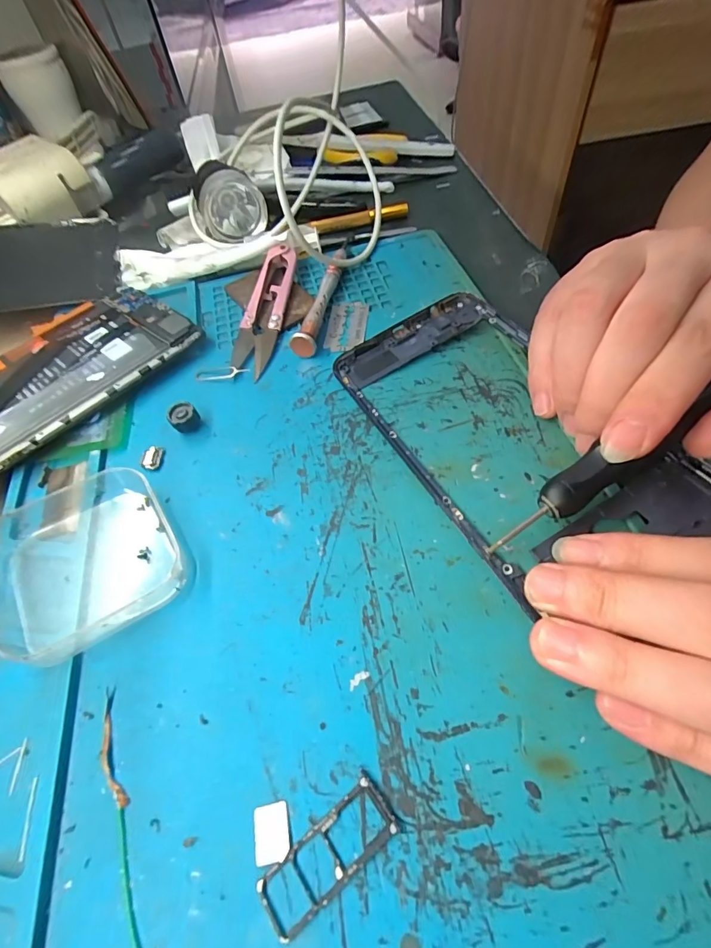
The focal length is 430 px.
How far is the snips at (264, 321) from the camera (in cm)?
24.6
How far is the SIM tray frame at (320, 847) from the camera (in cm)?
11.6
